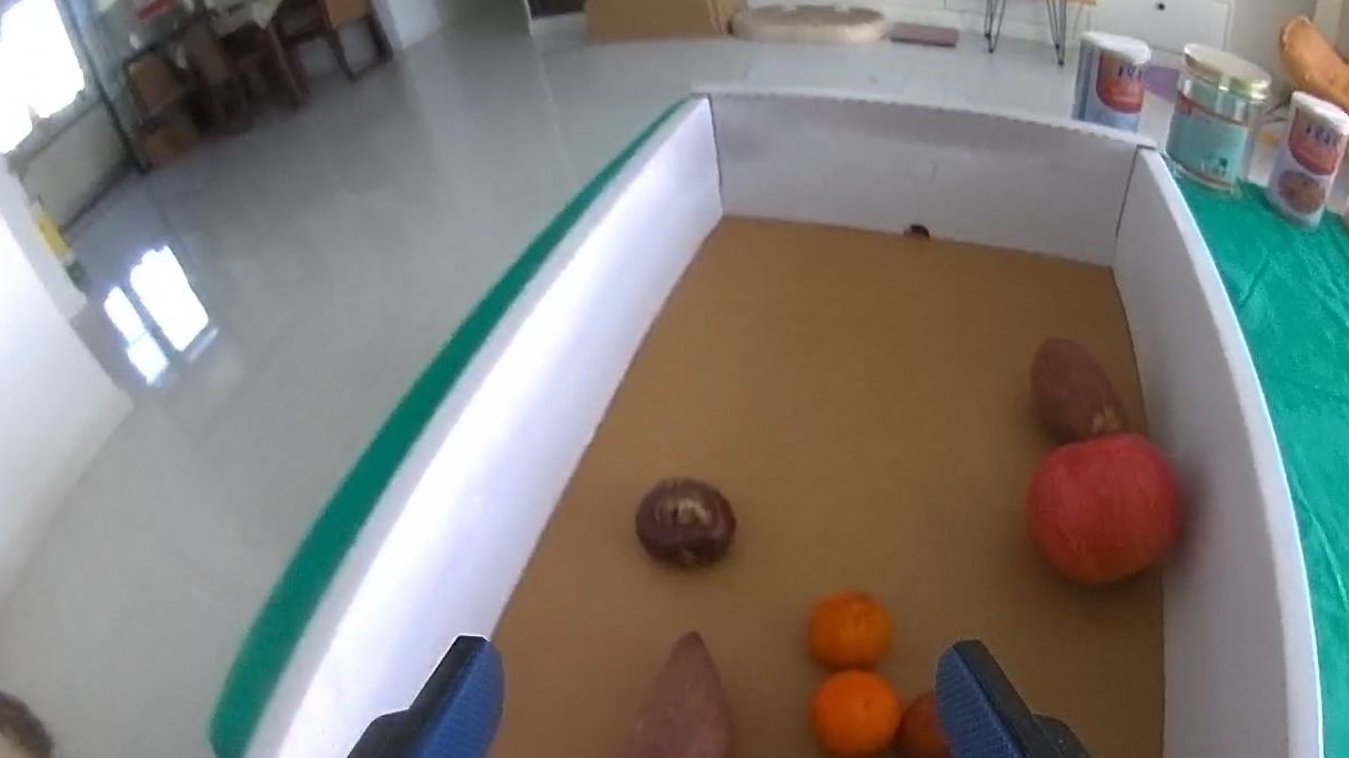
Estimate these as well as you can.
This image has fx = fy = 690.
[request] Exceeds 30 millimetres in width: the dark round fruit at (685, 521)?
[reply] yes
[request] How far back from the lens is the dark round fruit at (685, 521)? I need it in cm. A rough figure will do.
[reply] It's 27 centimetres away.
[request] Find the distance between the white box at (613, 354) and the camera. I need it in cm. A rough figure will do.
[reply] 34 centimetres or so.
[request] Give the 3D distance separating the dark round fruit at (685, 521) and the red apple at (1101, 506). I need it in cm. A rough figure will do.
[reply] Best guess: 16 centimetres.
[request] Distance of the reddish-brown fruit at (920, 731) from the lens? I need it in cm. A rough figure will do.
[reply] Depth: 21 centimetres.
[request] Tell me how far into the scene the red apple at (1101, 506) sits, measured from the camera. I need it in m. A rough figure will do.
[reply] Its depth is about 0.22 metres.
